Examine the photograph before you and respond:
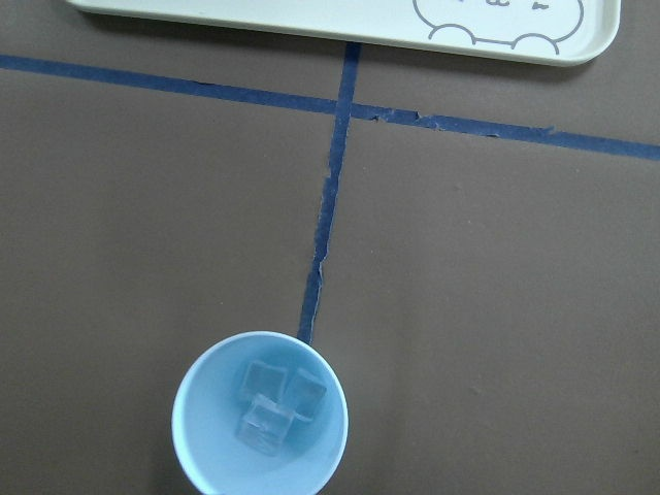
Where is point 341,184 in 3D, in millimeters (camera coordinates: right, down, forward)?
(7, -39, 304)

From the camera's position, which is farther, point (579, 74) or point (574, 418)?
point (579, 74)

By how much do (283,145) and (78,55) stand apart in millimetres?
154

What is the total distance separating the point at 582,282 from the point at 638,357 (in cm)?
5.5

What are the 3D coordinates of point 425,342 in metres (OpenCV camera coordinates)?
(0.057, 0.059, 0.289)

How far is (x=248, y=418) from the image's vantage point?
276 millimetres

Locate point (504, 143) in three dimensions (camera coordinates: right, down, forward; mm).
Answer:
(111, -65, 304)

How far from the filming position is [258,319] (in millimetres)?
294

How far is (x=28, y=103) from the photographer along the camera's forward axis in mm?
318

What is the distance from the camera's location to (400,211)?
30.0cm

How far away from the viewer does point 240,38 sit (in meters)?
0.32

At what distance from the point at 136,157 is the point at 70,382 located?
0.15 metres

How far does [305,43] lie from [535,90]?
153 mm

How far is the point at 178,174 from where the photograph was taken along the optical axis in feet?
1.01

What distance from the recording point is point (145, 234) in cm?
30.4

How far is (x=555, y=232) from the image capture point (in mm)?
296

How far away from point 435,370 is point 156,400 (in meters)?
0.17

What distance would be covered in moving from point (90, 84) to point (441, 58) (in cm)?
23.4

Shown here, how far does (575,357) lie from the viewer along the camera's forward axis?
0.936ft

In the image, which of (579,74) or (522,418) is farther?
(579,74)
